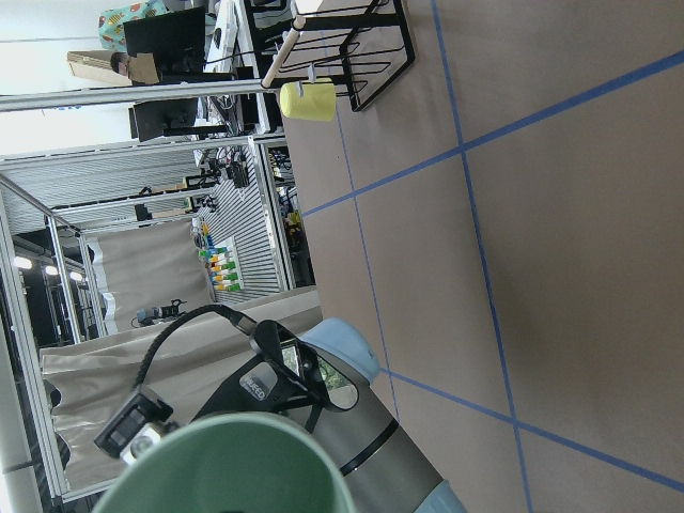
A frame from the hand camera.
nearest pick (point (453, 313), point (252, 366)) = point (252, 366)
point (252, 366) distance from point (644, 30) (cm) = 44.2
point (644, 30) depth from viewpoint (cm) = 43.0
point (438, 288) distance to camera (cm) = 83.8
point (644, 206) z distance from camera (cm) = 46.5
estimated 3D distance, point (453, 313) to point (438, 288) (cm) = 5.2
